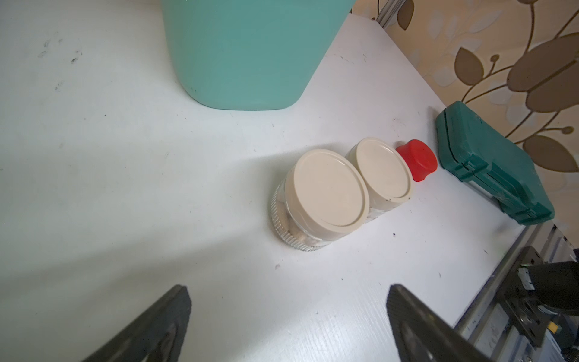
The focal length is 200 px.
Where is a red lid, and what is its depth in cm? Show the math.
Pixel: (416, 157)
Opposite edges: (408, 141), (428, 174)
Size in the image = √((428 - 408)² + (174 - 141)²) = 39 px
Real size ≈ 6.3 cm
Distance from the camera = focal length × real size / size in the image = 200 × 6.3 / 39 = 32.3 cm
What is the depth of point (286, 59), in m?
0.228
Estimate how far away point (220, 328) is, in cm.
16.4
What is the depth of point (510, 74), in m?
0.525
